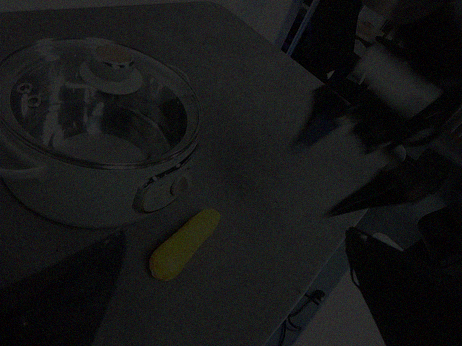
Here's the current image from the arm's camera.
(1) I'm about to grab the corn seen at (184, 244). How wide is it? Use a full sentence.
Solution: The corn seen at (184, 244) has a width of 3.7 cm.
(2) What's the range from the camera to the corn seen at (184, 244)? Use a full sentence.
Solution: In camera coordinates, the corn seen at (184, 244) has a depth of 42.9 cm.
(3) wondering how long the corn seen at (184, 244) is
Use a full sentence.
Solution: At full length, the corn seen at (184, 244) measures close to 12.9 cm.
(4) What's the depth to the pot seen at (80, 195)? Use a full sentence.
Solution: The camera sees the pot seen at (80, 195) at a depth of 35.9 cm.
